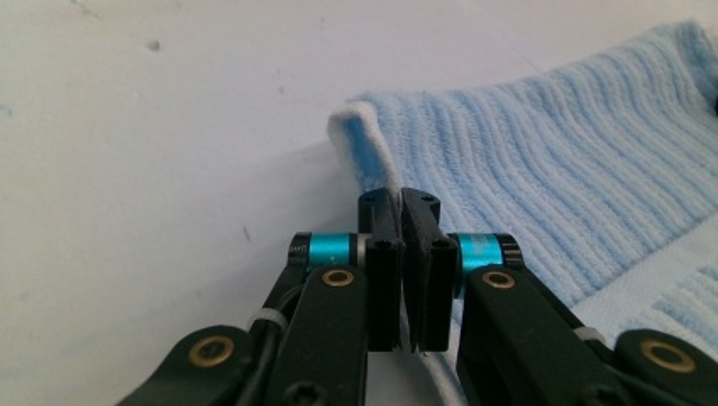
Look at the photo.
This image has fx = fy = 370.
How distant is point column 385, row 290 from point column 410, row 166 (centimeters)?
roughly 7.0 cm
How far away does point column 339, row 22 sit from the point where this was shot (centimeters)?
roughly 19.9 cm
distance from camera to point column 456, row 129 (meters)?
roughly 0.154 m
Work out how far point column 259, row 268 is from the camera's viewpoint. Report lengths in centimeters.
roughly 11.6 cm
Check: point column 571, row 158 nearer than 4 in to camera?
no
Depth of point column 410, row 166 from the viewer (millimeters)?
roughly 139 mm
